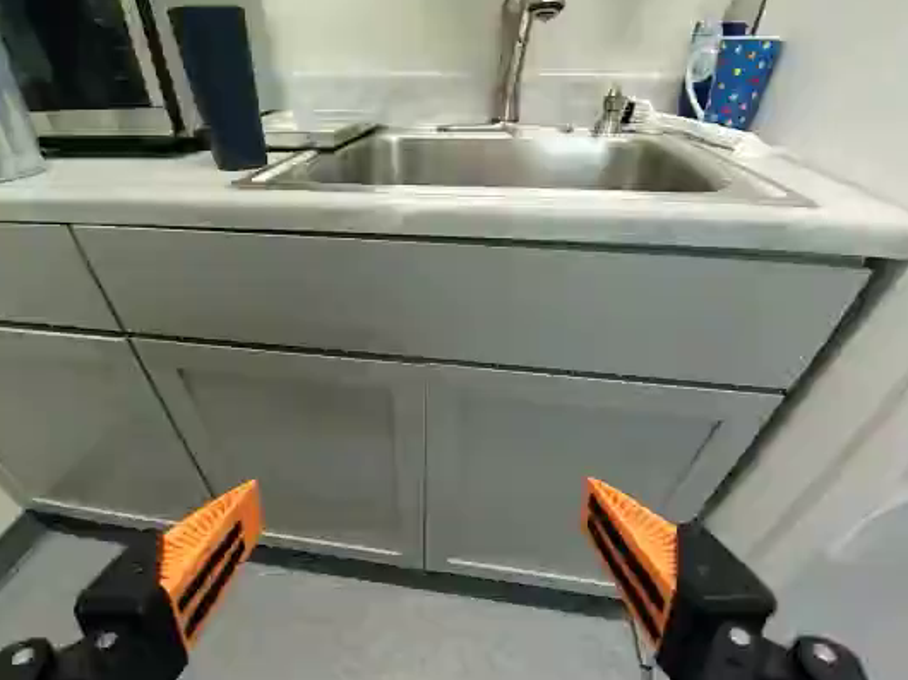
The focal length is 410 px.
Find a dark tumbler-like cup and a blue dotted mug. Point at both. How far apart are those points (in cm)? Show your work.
Dark tumbler-like cup: pixel (218, 88), depth: about 49.9 cm
Blue dotted mug: pixel (740, 84), depth: about 64.3 cm
Gap in the image plane: about 77.9 cm
Depth gap = 64.3 - 49.9 = 14.4 cm
Straight-line distance = sqrt(gap in the image plane^2 + depth gap^2) = sqrt(77.9^2 + 14.4^2) = 79.2 cm
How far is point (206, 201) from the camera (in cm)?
46.7
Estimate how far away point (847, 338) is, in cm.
45.3
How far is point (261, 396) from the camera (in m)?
0.661
